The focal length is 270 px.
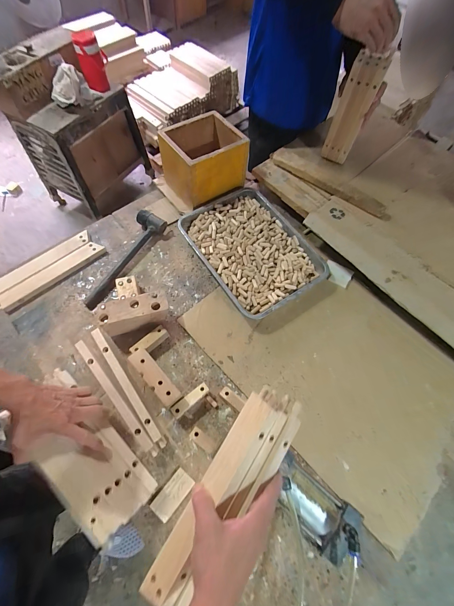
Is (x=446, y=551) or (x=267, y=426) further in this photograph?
(x=446, y=551)

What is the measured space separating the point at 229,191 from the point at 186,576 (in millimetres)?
871

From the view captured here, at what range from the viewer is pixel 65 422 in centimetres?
47.7

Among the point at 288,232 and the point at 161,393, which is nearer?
the point at 161,393

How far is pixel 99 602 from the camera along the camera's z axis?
951 millimetres

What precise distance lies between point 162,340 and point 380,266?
1.964ft

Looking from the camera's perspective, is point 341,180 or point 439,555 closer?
point 341,180

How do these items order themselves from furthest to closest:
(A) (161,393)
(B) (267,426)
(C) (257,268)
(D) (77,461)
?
(C) (257,268)
(A) (161,393)
(D) (77,461)
(B) (267,426)

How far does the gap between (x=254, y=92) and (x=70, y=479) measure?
1.088 metres

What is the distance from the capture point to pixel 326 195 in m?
0.824

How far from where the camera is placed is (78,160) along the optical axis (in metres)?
1.348

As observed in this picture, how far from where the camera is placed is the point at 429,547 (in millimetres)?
1039

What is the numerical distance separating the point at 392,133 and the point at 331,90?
290 millimetres

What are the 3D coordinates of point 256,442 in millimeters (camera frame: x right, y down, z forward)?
(41, 190, 374)

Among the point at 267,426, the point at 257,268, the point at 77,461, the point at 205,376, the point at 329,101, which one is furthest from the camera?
the point at 329,101

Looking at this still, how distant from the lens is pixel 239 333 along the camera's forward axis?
0.710 metres

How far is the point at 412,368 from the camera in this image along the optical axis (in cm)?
69.0

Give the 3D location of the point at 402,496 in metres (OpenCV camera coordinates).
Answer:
(0.364, 0.402, 0.571)

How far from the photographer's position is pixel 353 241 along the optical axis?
2.475ft

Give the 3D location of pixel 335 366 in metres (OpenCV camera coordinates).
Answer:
(0.272, 0.159, 0.689)

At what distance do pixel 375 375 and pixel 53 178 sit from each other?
5.622 feet

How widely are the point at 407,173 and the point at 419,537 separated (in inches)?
52.32

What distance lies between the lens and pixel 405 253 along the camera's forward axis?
2.411ft
